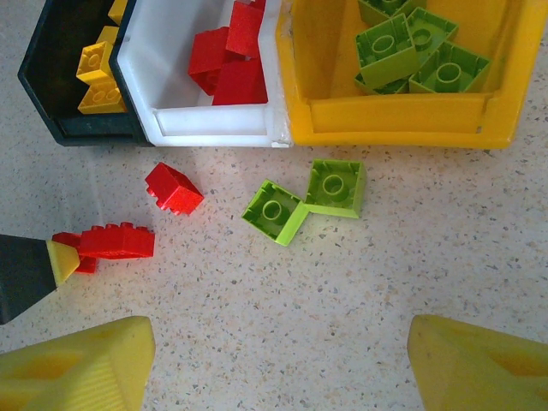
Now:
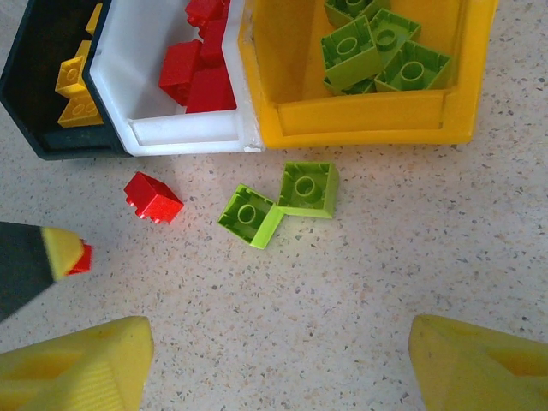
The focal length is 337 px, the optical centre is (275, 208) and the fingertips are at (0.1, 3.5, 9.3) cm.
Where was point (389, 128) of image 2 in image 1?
[424, 130]
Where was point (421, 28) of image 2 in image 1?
[458, 29]
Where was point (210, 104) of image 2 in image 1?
[238, 96]
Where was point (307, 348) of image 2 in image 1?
[329, 348]
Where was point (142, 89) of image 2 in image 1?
[167, 78]
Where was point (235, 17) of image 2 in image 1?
[273, 9]
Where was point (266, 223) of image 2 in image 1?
[291, 220]
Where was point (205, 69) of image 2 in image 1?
[234, 61]
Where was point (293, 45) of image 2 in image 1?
[325, 41]
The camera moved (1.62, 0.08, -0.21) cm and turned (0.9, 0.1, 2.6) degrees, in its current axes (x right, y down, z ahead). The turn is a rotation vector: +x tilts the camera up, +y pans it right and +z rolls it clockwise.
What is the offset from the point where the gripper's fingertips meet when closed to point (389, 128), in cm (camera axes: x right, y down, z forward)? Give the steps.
Same point in image 1: (424, 130)
Lens distortion: small
Without the rotation = (424, 130) rotated by (-0.9, -0.1, -2.6) degrees = (419, 129)
Parallax in x = 419 - 389 = 30 px
Pixels from centre = 419 - 275 = 144 px
Depth = (focal length · move right - pixels from centre · move ahead) / parallax = (337 · 1.62 - 144 · (-0.21)) / 30 = (545.94 - (-30.24)) / 30 = 576.18 / 30 = 19.2 cm
Right of the camera = (x - centre x) · depth / focal length = (389 - 275) · 19.2 / 337 = 6.5 cm
Down from the camera = (y - centre y) · depth / focal length = (128 - 208) · 19.2 / 337 = -4.6 cm
Offset = (right, down, depth) - fingertips = (6.5, -4.6, 19.2) - (0.1, 3.5, 9.3) = (6.4, -8.1, 9.9) cm
Would the fingertips close on that exact spot? no
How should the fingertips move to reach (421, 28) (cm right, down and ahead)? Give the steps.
Same point in image 1: (458, 29)
Lens distortion: small
Without the rotation = (458, 29) rotated by (-0.9, -0.1, -2.6) degrees = (448, 28)
Parallax in x = 448 - 421 = 27 px
Pixels from centre = 448 - 275 = 173 px
Depth = (focal length · move right - pixels from centre · move ahead) / parallax = (337 · 1.62 - 173 · (-0.21)) / 27 = (545.94 - (-36.33)) / 27 = 582.27 / 27 = 21.6 cm
Right of the camera ≈ 9.5 cm
Down from the camera ≈ -11.7 cm
Offset = (right, down, depth) - fingertips = (9.5, -11.7, 21.6) - (0.1, 3.5, 9.3) = (9.4, -15.2, 12.3) cm
Would the fingertips close on that exact spot? no
